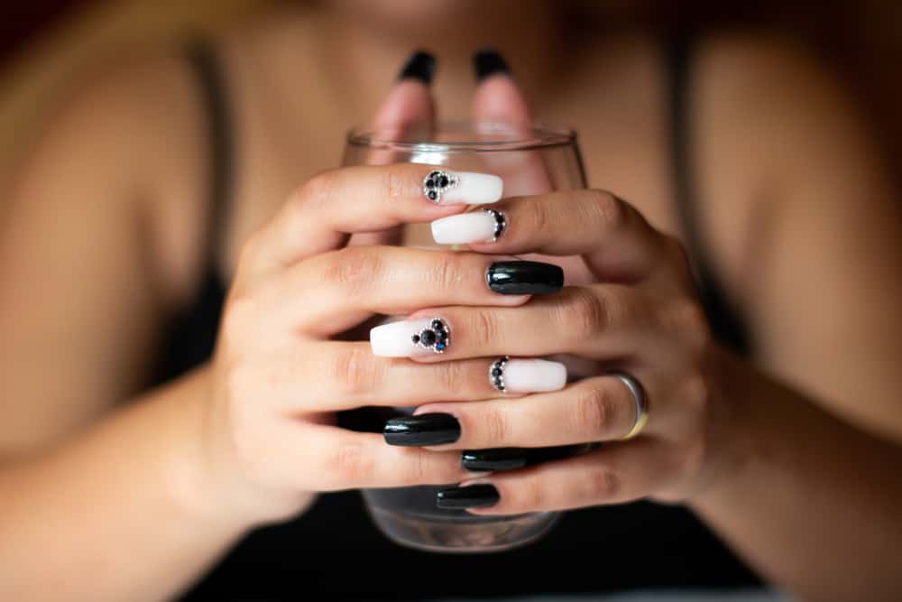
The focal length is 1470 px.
**Question:** Let me know the length of the clear drinking glass @ 520,175. Measure in cm.
**Answer:** about 11.9 centimetres

**Question:** How far is the clear drinking glass @ 520,175 from me, looking through this camera (cm)?
**Answer:** about 39.5 centimetres

